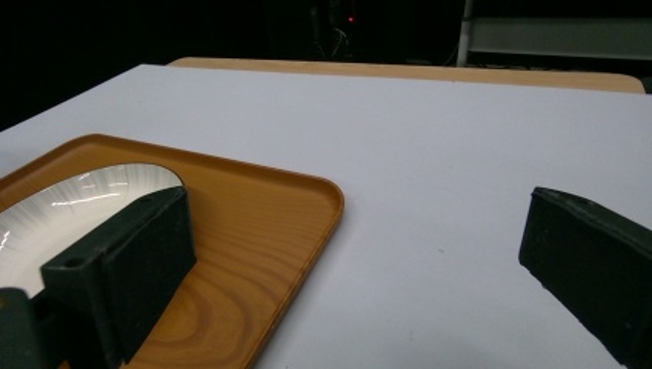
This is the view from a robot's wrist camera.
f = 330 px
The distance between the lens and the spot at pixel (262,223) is 260 mm.
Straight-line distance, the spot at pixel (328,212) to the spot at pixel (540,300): 144 mm.
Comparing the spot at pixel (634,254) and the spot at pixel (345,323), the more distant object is the spot at pixel (345,323).
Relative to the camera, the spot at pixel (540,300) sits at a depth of 183 mm.
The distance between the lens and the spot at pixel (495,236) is 221 mm.
